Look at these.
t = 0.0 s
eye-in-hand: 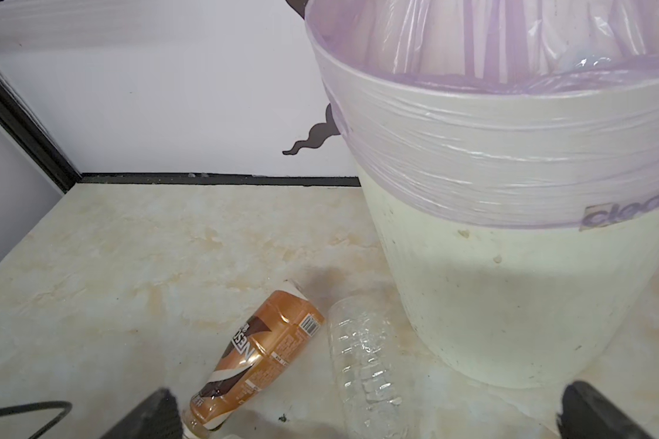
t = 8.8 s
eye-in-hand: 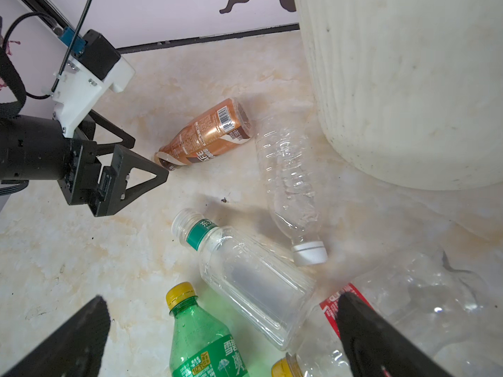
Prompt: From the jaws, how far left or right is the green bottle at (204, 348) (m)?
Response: Left 0.013 meters

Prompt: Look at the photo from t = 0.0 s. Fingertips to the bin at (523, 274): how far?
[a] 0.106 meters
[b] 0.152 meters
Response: b

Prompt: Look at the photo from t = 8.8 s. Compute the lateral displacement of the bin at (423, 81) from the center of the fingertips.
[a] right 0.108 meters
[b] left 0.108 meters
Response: a

